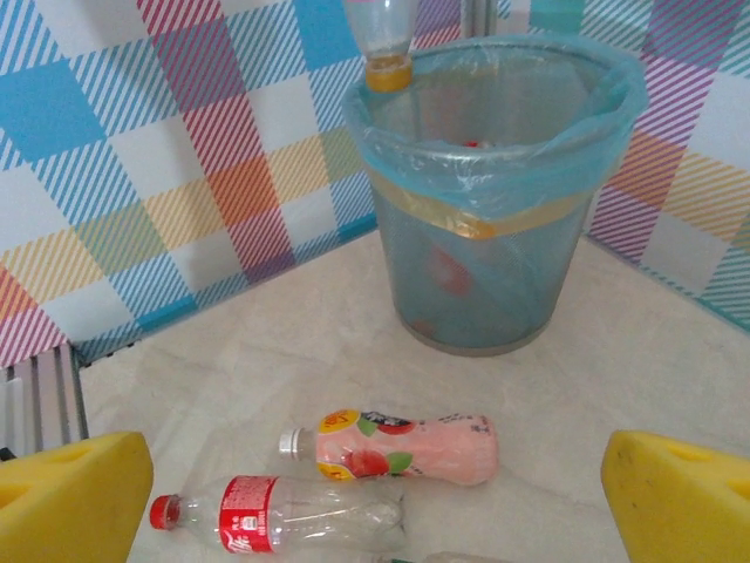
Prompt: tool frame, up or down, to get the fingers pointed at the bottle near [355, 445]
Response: down

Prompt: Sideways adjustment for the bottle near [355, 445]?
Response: 16 mm to the left

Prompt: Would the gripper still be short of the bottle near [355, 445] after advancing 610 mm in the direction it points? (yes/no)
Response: no

